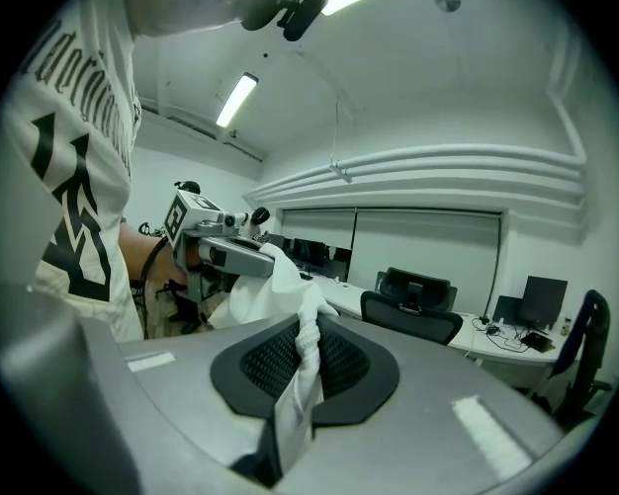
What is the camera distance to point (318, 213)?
244.1 cm

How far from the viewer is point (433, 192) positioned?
3.870 ft

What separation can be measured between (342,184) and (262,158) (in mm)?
2621

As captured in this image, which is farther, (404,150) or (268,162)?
(268,162)

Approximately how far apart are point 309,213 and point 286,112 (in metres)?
1.74

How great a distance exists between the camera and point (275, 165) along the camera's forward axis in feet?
9.60

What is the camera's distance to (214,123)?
7.247 feet

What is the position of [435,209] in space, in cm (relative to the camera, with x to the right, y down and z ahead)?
(135.1, -39.9, 129.0)

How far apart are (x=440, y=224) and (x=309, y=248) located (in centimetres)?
165.1

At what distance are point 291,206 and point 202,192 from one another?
1899 millimetres

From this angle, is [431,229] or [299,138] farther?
[299,138]

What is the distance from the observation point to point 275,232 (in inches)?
120.31

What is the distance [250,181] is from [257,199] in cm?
53.5

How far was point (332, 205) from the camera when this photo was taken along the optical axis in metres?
2.12

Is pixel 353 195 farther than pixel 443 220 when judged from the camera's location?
Yes

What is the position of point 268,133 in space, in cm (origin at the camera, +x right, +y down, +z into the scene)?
(-80.7, -220.8, 243.6)

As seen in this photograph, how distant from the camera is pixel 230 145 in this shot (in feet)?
9.16

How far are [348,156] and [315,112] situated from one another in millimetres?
924

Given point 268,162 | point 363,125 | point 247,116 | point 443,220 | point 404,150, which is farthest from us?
point 268,162

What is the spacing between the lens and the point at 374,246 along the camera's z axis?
1.80 m

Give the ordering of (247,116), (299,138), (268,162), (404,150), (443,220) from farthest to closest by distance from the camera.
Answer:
(268,162)
(299,138)
(247,116)
(443,220)
(404,150)

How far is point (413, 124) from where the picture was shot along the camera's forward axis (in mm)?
1181

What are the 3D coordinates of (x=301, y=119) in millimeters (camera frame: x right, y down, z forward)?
(-144, -2075, 1964)
